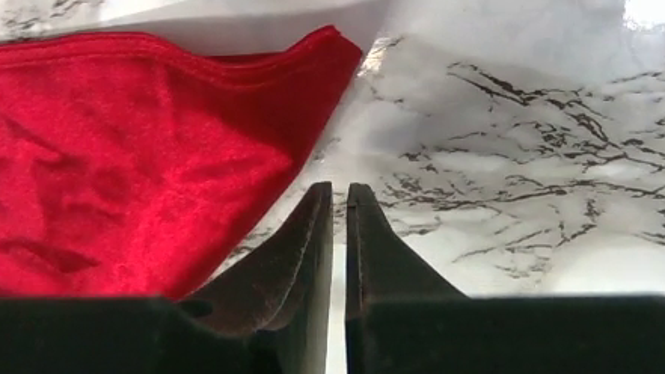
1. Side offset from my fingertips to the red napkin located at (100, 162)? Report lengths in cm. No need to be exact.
Left 8 cm.
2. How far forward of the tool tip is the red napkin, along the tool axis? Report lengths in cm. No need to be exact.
3 cm.
